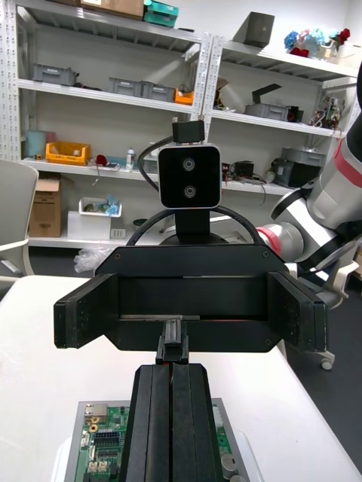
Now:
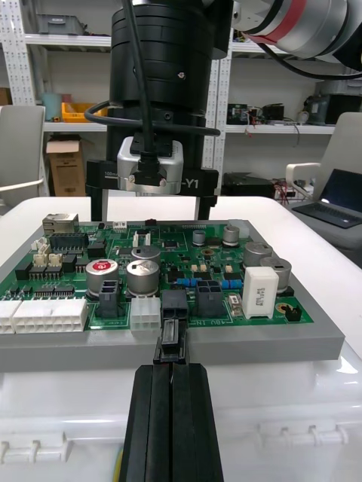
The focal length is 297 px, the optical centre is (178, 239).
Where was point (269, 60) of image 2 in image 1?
[243, 125]
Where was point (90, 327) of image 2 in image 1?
out of view
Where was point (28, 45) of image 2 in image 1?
[20, 89]
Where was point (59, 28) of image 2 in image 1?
[53, 78]
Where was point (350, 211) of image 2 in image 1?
[304, 279]
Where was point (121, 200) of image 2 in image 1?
hidden
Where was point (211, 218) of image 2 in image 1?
hidden
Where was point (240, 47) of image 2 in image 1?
[219, 114]
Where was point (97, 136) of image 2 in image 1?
[78, 176]
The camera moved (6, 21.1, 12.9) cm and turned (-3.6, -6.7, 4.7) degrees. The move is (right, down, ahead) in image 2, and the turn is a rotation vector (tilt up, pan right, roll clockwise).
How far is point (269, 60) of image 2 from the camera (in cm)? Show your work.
Match in image 1: (243, 125)
Lens distortion: small
Without the rotation = (243, 125) rotated by (3.6, 6.7, -4.7) degrees = (272, 92)
Shift in y = 92 - 60 = 32 px
Pixels from centre = 92 - 239 = -147 px
Depth = (focal length × move down - pixels from centre × move ahead) / shift = (297 × 21.1 - (-147) × 12.9) / 32 = (6266.7 - (-1896.3)) / 32 = 8163 / 32 = 255.1 cm
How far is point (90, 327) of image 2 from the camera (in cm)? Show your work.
Match in image 1: out of view, so can't triangulate
Depth ≈ 14.0 cm
